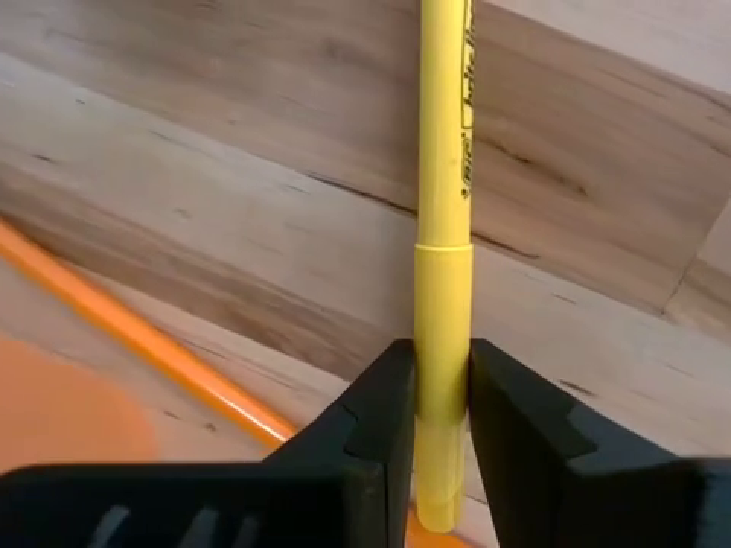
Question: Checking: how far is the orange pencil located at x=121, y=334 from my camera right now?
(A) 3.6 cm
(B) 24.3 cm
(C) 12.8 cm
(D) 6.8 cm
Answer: (C)

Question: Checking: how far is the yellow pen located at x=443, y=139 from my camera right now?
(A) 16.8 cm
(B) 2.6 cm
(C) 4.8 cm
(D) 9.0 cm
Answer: (D)

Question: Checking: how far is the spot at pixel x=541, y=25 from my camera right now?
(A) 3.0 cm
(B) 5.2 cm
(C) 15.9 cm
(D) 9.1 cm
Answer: (D)

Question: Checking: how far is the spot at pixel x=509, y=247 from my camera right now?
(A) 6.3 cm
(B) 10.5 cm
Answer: (B)

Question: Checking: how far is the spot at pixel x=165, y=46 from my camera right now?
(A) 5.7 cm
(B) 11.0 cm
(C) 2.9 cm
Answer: (B)

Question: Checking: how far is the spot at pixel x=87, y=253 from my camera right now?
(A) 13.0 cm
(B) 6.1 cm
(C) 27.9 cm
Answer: (A)

